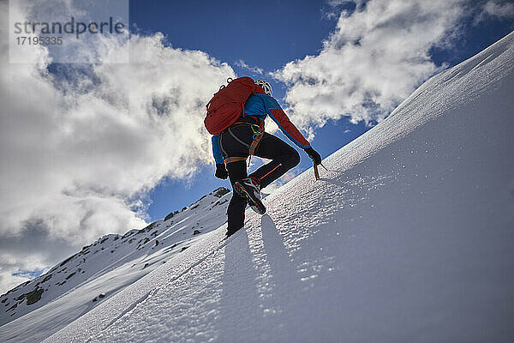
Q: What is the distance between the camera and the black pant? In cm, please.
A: 235 centimetres
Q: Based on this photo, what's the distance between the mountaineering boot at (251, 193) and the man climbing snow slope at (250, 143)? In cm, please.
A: 44 centimetres
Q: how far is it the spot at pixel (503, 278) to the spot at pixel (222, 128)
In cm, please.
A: 197 centimetres
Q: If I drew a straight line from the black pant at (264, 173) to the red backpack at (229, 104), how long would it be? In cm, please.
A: 64 centimetres
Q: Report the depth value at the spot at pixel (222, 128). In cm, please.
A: 241 centimetres
